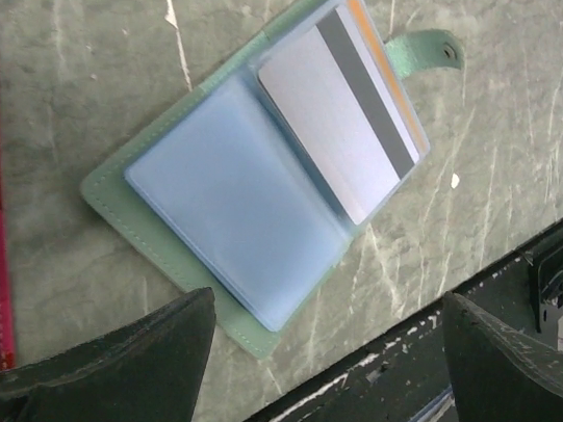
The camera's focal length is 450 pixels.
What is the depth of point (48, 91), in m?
0.142
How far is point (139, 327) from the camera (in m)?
0.107
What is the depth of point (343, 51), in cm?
19.8
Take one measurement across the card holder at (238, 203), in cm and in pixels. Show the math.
True size ≈ 9.6 cm
Edge pixels: (217, 69), (372, 214)
Size in the image = √((372 - 217)² + (214 - 69)²) = 212 px
